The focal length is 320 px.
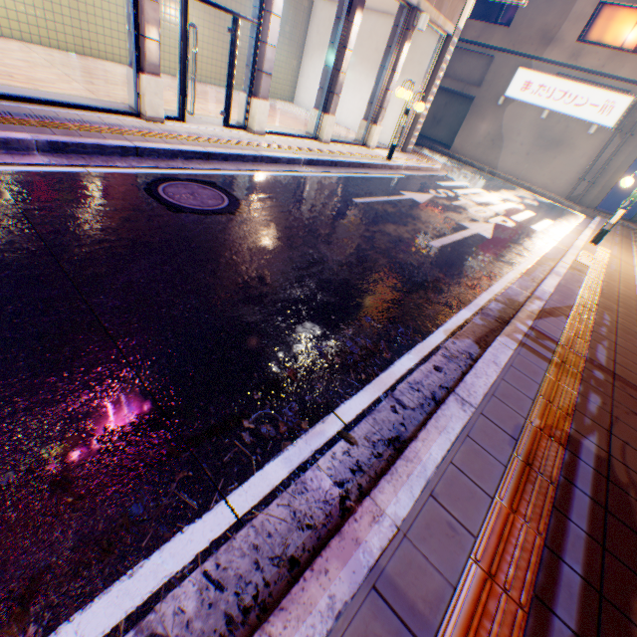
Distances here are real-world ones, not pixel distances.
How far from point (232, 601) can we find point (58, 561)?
833 mm

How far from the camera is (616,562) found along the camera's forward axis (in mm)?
2035

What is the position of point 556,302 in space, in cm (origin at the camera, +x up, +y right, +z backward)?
(28, 402, -537)

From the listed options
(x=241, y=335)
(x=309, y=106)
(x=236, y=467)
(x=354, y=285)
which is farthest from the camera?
(x=309, y=106)

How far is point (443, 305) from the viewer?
4590 mm

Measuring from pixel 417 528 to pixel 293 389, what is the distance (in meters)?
1.28

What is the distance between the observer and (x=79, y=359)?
231 centimetres

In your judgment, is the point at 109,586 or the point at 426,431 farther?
the point at 426,431

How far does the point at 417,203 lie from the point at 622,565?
8.43 metres

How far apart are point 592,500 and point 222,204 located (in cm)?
554

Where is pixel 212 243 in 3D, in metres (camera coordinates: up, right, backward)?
(0.97, -1.37, -4.11)

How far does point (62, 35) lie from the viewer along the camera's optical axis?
1026cm

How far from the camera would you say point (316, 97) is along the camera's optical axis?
16.8 metres

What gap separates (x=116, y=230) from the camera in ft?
12.2

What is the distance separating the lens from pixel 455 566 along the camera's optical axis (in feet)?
5.74

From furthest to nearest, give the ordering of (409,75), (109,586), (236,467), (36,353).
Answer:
(409,75) > (36,353) > (236,467) > (109,586)

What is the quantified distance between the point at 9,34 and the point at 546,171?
2519cm

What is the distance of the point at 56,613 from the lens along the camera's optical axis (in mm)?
1364

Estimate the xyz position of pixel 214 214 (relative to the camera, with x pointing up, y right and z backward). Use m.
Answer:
(1.56, -1.56, -4.78)

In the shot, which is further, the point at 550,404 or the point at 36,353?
the point at 550,404

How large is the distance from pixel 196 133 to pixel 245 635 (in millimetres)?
8417

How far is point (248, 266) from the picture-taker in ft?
12.9

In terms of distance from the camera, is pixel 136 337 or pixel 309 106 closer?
pixel 136 337
